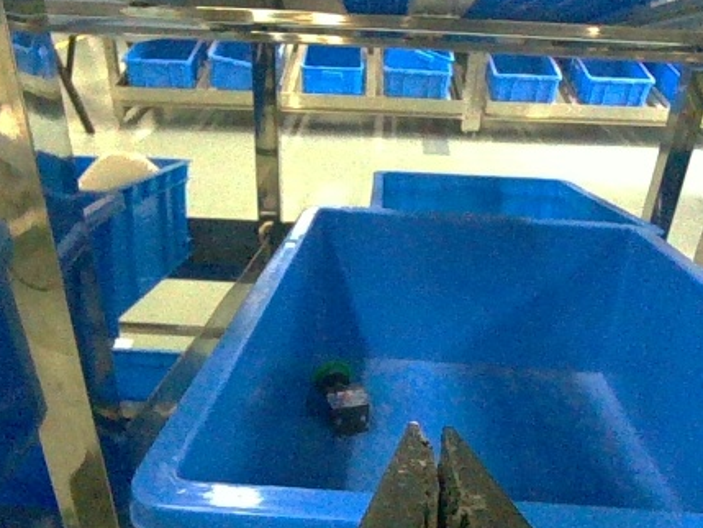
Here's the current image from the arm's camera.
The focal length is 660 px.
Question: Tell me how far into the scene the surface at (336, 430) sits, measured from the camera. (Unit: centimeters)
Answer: 59.2 cm

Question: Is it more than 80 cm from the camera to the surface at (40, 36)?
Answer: no

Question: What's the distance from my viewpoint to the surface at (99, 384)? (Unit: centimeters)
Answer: 39.5 cm

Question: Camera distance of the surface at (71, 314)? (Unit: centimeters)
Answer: 36.0 cm

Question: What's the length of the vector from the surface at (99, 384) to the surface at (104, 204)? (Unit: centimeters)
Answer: 32.7 cm

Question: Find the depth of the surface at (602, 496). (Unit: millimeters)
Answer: 527 mm

